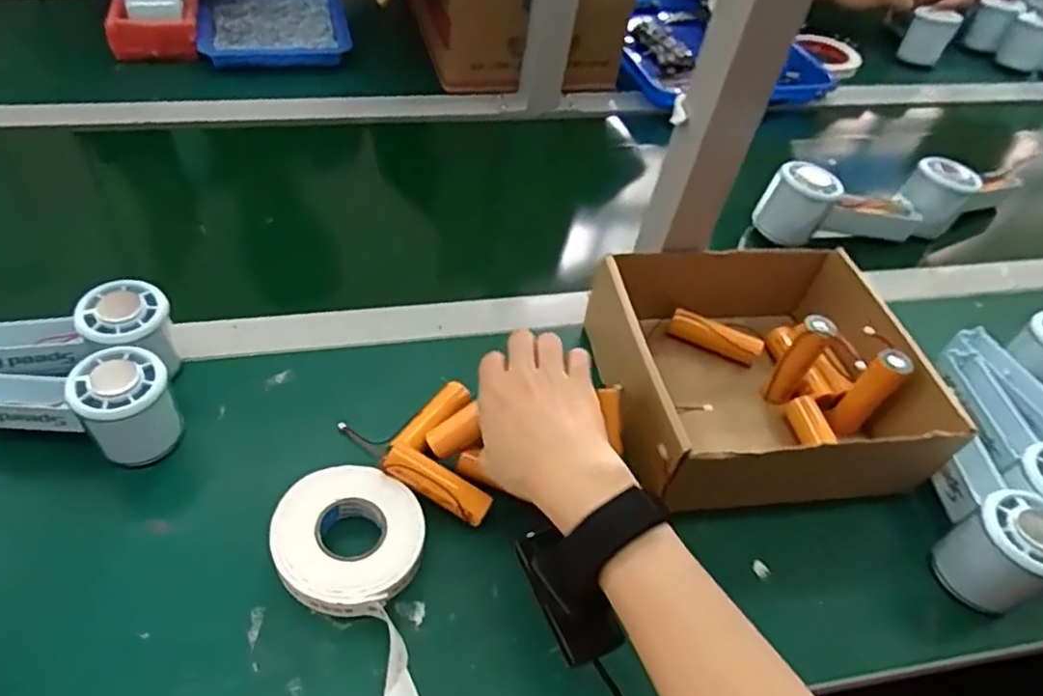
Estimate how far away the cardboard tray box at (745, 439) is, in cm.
49.0
